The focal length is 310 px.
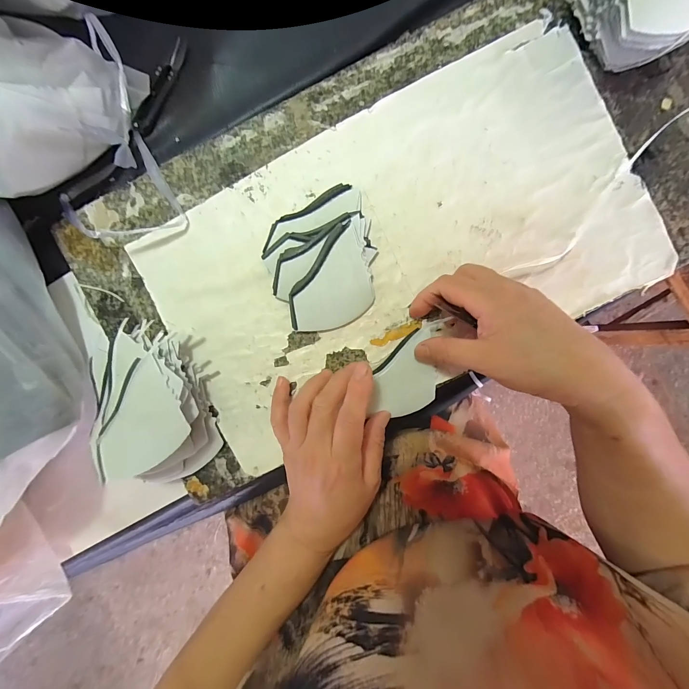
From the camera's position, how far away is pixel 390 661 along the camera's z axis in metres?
0.191

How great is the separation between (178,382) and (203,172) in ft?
0.629

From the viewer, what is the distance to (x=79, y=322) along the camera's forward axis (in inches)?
12.85

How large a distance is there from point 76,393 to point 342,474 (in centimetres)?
25.8

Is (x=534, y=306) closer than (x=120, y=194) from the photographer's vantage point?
Yes

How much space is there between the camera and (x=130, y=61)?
0.968 ft

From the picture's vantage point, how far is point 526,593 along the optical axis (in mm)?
213

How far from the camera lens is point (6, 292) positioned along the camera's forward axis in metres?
0.271

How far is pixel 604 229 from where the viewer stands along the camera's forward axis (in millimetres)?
285

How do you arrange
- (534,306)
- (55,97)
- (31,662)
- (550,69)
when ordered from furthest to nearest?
(31,662)
(550,69)
(55,97)
(534,306)

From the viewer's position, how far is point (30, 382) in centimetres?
24.8

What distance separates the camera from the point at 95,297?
294 mm

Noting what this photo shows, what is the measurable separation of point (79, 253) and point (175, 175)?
0.114 metres

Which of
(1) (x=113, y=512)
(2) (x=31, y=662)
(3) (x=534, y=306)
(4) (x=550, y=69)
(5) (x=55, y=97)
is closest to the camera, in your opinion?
(3) (x=534, y=306)

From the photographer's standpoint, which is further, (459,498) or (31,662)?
(31,662)

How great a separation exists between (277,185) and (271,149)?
33 millimetres

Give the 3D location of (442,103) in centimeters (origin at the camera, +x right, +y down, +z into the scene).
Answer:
(8.8, -21.7, 28.3)

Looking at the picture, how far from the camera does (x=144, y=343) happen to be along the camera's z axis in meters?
0.262

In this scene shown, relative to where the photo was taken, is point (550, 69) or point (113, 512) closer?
point (550, 69)

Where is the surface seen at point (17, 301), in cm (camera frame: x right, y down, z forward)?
(-28.7, -3.7, 27.6)

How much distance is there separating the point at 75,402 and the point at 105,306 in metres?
0.091

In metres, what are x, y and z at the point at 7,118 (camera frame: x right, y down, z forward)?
(-0.243, -0.164, 0.228)

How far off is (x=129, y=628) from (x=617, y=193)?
66.67 inches
